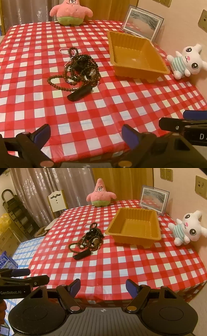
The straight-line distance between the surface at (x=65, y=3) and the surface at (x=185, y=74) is 71 centimeters.
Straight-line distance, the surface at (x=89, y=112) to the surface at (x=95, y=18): 73 centimeters.
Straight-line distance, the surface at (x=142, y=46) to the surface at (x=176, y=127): 53 centimeters.
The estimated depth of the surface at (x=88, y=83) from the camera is 41 centimeters.
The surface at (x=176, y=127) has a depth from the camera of 16 centimeters.
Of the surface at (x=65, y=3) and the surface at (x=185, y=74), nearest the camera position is the surface at (x=185, y=74).
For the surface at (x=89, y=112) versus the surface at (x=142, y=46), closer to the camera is the surface at (x=89, y=112).
